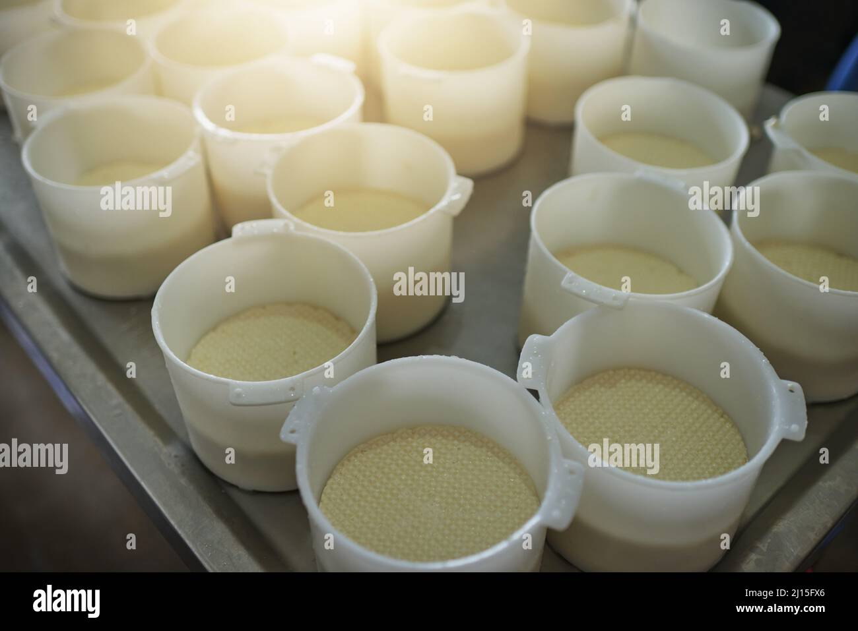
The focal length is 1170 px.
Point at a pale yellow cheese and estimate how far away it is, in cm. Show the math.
Location: (429, 494)
Edge pixels: (321, 497), (535, 492)
Apparent span = √((535 - 321)² + (497 - 492)²) = 214 px
Physical span ≈ 13.8 cm
Distance from the camera = focal length × physical span / apparent span = 1170 × 13.8 / 214 = 75.4 cm
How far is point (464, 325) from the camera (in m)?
0.920
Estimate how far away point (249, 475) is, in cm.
79.1
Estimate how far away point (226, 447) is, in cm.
77.9
